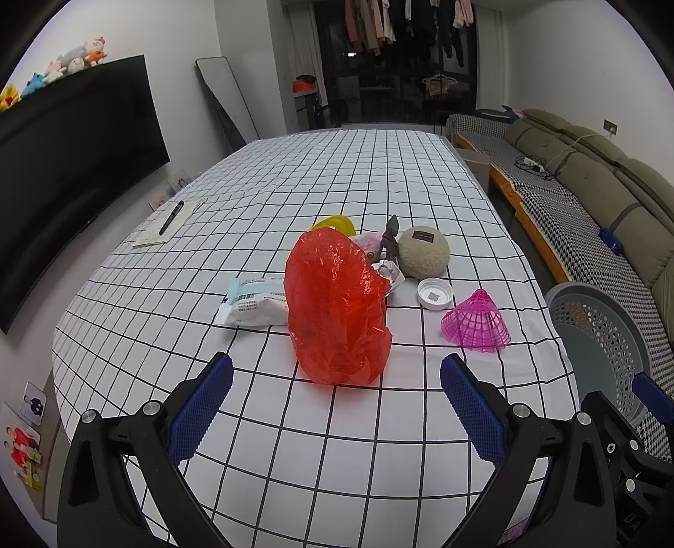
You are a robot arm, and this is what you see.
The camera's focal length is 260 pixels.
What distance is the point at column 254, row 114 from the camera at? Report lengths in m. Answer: 1.969 m
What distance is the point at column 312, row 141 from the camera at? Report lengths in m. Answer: 0.854 m
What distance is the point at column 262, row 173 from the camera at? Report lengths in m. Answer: 0.636 m
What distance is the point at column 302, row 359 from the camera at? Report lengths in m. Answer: 0.203 m
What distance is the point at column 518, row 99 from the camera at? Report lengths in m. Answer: 2.122 m
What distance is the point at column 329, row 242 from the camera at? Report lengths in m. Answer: 0.184 m
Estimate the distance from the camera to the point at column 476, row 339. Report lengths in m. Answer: 0.229 m
